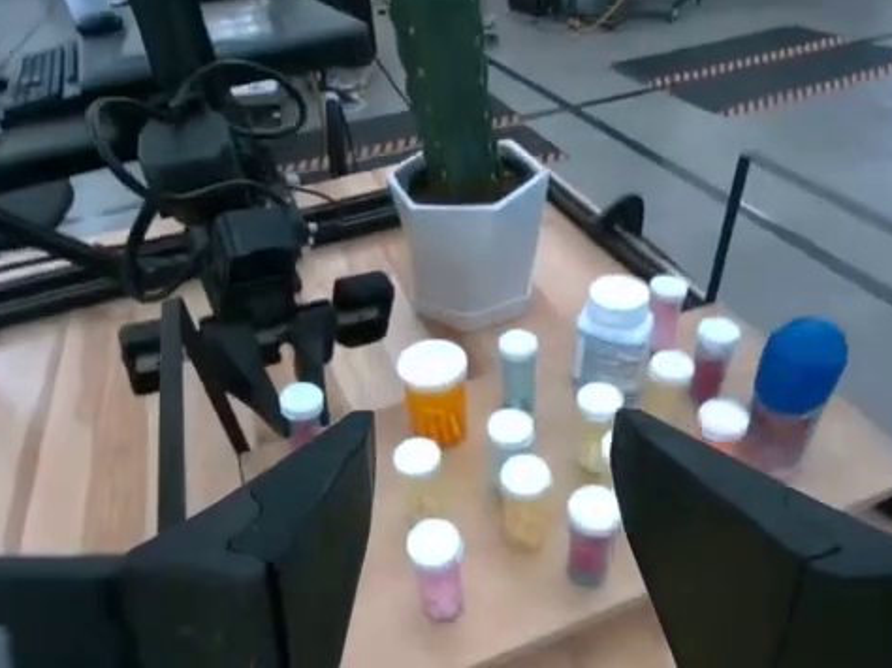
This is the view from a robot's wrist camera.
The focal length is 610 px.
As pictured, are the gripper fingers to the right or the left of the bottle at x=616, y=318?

left

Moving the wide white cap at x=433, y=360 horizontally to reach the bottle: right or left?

right

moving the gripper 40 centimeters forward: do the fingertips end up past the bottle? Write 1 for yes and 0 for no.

1

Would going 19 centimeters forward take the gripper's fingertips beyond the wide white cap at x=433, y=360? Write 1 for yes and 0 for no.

0

